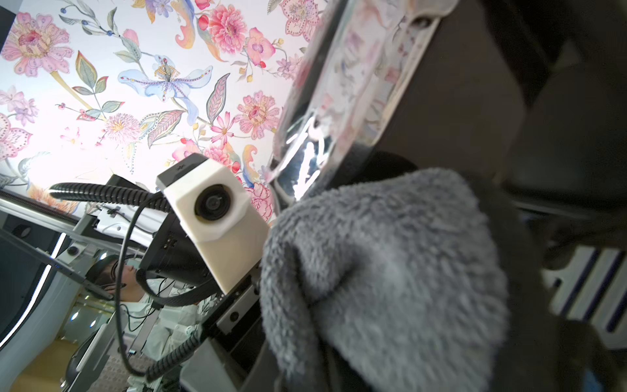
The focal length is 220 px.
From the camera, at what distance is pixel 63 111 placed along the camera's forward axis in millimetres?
636

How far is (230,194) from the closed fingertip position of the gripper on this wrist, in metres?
0.07

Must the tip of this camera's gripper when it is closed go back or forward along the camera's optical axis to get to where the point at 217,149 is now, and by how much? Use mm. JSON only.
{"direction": "forward", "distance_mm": 661}

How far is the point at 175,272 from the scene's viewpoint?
7.27 inches

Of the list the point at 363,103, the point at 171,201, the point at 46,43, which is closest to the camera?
the point at 363,103

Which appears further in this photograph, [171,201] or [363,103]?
[171,201]

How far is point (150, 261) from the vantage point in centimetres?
17.5

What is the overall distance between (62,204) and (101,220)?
603 mm

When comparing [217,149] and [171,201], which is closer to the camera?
[171,201]

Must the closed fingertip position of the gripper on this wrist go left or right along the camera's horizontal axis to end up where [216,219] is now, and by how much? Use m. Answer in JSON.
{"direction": "left", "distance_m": 0.051}

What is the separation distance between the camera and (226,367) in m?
0.11

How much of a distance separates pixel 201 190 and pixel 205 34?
780 millimetres

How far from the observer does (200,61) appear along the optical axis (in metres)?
0.70

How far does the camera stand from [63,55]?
0.62 meters

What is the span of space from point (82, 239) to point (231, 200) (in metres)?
0.33

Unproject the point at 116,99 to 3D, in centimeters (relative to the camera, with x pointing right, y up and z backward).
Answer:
(-57.4, 24.9, -66.3)

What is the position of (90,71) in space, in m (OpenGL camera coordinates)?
(-0.630, 0.317, -0.637)

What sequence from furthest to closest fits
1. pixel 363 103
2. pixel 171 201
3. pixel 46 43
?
pixel 46 43 > pixel 171 201 > pixel 363 103

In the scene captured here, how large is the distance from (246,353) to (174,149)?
738 millimetres

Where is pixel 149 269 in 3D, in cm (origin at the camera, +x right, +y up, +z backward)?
(-12.4, -6.1, -17.4)

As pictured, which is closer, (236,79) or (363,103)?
(363,103)

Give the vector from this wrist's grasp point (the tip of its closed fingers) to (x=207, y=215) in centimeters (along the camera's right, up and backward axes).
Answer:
(-5.4, 3.7, -2.3)

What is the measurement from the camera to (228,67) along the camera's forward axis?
0.72m

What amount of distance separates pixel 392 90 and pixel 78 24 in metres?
0.95

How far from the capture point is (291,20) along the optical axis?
2.426ft

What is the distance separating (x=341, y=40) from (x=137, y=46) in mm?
863

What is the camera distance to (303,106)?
2.74 inches
